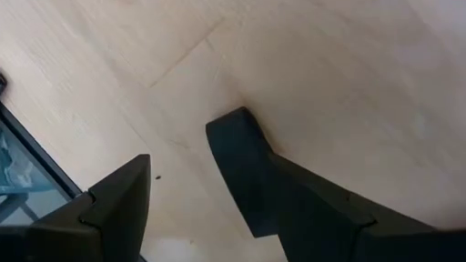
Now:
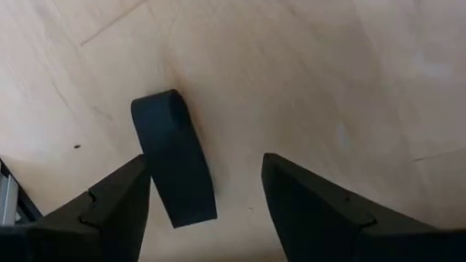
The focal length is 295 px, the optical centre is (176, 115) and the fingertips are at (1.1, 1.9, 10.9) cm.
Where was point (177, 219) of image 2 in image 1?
[256, 230]
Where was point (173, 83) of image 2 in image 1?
[239, 102]
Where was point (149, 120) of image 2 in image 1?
[224, 138]
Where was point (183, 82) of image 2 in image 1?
[249, 99]
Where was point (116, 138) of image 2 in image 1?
[194, 164]
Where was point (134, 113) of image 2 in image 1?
[209, 135]
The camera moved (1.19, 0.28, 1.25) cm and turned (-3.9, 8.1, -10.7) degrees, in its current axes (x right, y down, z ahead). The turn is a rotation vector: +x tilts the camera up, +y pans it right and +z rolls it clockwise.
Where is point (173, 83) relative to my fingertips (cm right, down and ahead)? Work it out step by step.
Match in image 1: (239, 102)
Lens distortion: small
Without the rotation = (239, 102) rotated by (3.9, -8.1, 10.7) degrees = (200, 90)
Shift in x = 200 − 173 = 27 px
Pixels from centre = 200 − 176 = 24 px
Depth = (focal length × move right − pixels from centre × move ahead) ÷ shift = (295 × 1.19 − 24 × 1.25) ÷ 27 = (351.05 − 30) ÷ 27 = 321.05 ÷ 27 = 11.9 cm
Right of the camera = (x − centre x) × depth ÷ focal length = (173 − 176) × 11.9 ÷ 295 = -0.1 cm
Down from the camera = (y − centre y) × depth ÷ focal length = (83 − 115) × 11.9 ÷ 295 = -1.3 cm
From the fingertips = (right, down, depth) − fingertips = (-0.1, -1.3, 11.9) − (1.1, 1.9, 10.9) = (-1.2, -3.2, 1.0) cm
Between the fingers? no
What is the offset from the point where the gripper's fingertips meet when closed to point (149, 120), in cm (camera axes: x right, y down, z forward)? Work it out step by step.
Match in image 1: (224, 138)
Lens distortion: small
Without the rotation = (224, 138) rotated by (3.9, -8.1, 10.7) degrees = (179, 122)
Shift in x = 179 − 149 = 30 px
Pixels from centre = 179 − 176 = 3 px
Depth = (focal length × move right − pixels from centre × move ahead) ÷ shift = (295 × 1.19 − 3 × 1.25) ÷ 30 = (351.05 − 3.75) ÷ 30 = 347.3 ÷ 30 = 11.6 cm
Right of the camera = (x − centre x) × depth ÷ focal length = (149 − 176) × 11.6 ÷ 295 = -1.1 cm
Down from the camera = (y − centre y) × depth ÷ focal length = (120 − 115) × 11.6 ÷ 295 = 0.2 cm
From the fingertips = (right, down, depth) − fingertips = (-1.1, 0.2, 11.6) − (1.1, 1.9, 10.9) = (-2.2, -1.7, 0.7) cm
Between the fingers? maybe
